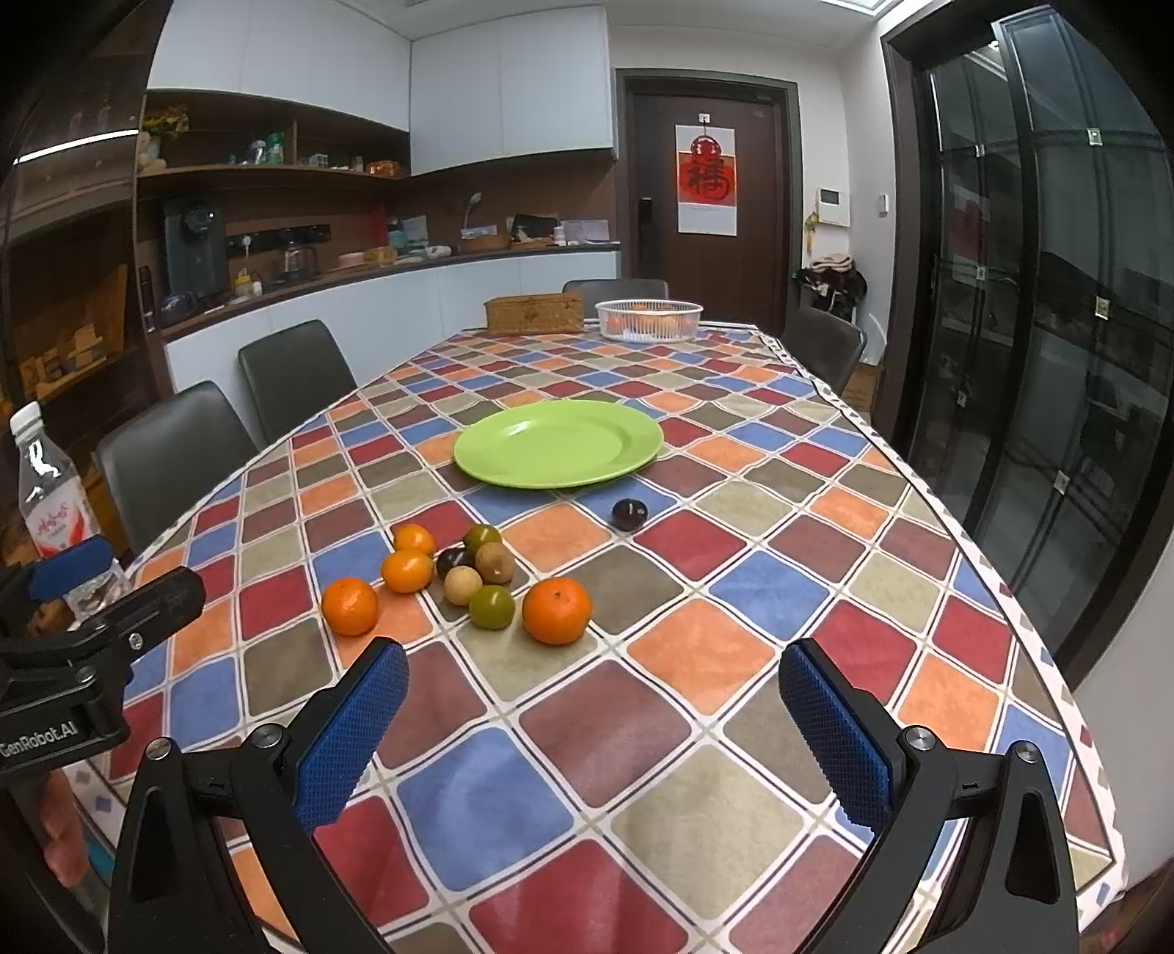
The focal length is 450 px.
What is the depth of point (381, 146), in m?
1.61
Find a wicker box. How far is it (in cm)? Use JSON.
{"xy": [519, 312], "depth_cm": 108.7}
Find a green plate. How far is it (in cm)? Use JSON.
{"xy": [548, 445], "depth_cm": 49.3}
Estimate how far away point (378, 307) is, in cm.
152.3
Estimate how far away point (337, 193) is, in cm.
155.6
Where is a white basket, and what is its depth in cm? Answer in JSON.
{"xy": [633, 319], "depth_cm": 96.3}
